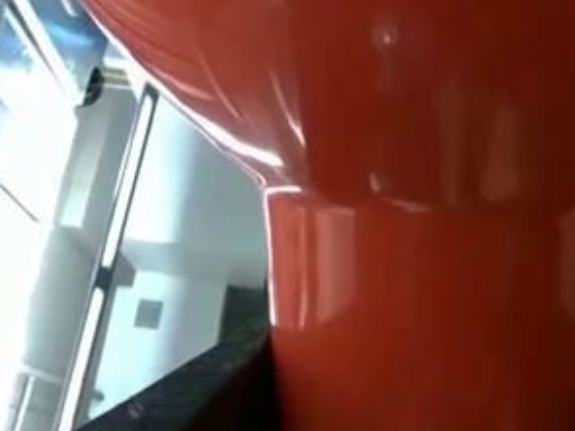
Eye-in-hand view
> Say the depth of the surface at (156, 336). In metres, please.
4.315 m
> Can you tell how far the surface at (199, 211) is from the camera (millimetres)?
4649 mm
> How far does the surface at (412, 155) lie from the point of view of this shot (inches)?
2.6 in
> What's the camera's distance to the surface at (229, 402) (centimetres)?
7.8 cm
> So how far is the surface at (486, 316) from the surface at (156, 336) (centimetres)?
440.1 cm
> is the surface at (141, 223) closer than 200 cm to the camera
nope
